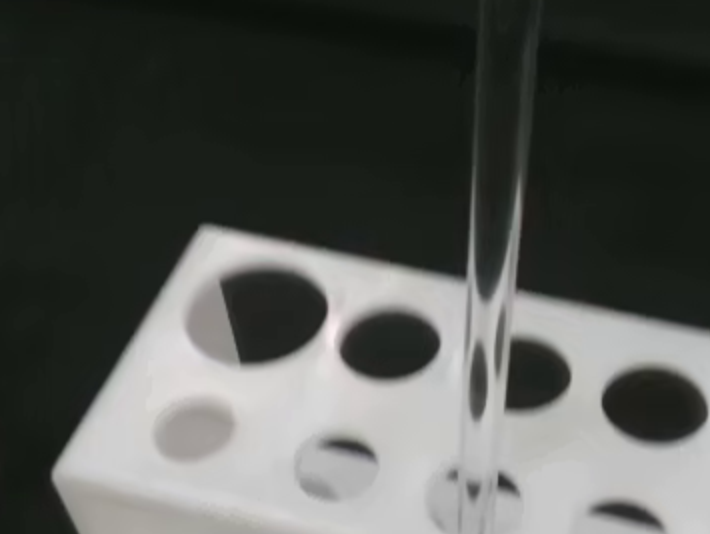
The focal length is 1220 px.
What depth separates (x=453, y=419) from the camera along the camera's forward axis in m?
0.24

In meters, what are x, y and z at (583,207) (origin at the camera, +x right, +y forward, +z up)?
(0.076, 0.404, 0.020)

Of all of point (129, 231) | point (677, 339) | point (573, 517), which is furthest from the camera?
point (129, 231)

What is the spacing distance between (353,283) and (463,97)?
0.19 meters

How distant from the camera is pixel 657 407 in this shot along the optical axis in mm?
348

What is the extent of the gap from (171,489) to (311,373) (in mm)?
37

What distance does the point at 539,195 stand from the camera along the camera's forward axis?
41.0 cm

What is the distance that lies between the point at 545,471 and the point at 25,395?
189mm

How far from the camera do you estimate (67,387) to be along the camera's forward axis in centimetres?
36.9

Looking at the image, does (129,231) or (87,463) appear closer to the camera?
(87,463)

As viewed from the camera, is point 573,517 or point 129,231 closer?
point 573,517

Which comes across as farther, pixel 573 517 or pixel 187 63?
pixel 187 63

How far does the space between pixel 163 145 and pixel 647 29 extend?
18.6 cm

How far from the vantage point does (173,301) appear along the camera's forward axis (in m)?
0.27

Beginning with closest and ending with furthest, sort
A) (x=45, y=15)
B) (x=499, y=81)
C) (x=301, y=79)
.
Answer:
(x=499, y=81) → (x=301, y=79) → (x=45, y=15)

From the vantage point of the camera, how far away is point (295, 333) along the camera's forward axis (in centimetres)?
37.8

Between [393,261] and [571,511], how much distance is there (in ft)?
0.57

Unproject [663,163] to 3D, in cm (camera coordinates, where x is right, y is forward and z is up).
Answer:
(10.6, 41.6, 3.6)

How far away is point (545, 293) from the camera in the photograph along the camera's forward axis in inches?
14.97

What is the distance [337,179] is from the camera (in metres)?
0.42

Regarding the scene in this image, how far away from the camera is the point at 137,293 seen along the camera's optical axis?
0.39m

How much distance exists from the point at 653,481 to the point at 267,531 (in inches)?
2.94

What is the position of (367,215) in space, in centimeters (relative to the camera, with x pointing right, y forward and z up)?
(0.4, 40.8, 1.7)
